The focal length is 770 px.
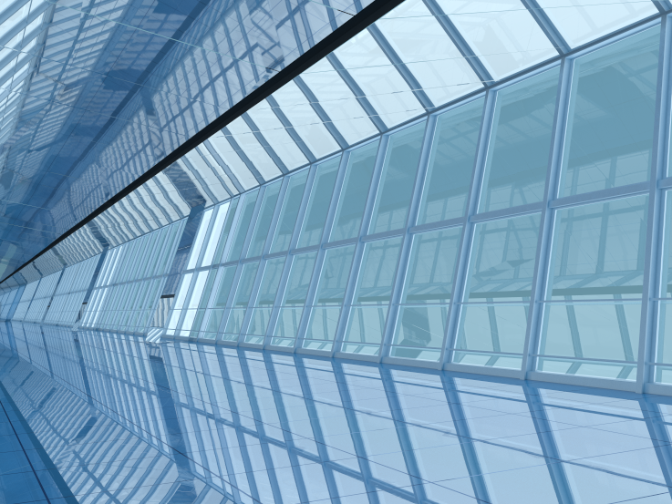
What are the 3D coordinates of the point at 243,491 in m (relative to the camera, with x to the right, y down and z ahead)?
(-0.53, 1.34, 5.06)

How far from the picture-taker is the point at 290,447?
6449 millimetres

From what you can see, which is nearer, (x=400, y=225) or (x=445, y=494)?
(x=445, y=494)

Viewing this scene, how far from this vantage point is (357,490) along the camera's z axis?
4.94m

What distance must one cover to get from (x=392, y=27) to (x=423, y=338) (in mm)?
32828

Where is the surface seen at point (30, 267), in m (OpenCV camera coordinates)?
(-19.26, 0.71, 51.68)

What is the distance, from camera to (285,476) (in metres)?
5.42

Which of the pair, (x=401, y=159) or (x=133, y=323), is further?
(x=133, y=323)

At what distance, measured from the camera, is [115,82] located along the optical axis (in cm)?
1005

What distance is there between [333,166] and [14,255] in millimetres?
16532

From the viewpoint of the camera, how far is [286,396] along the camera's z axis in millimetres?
9722

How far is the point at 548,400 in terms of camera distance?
843cm

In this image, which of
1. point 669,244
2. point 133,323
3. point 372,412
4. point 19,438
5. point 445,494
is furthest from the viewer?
point 133,323

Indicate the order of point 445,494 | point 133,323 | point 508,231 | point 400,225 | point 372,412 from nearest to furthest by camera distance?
point 445,494, point 372,412, point 400,225, point 508,231, point 133,323

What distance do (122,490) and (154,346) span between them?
1804 cm

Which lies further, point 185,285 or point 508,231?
point 508,231

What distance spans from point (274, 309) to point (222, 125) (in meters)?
8.77

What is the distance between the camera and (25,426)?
8222mm

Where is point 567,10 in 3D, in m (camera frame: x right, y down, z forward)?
(2.59, -2.63, 8.17)

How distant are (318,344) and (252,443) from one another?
29.7m

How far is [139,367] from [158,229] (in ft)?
73.9

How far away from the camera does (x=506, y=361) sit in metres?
43.4

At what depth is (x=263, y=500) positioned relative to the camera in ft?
15.8
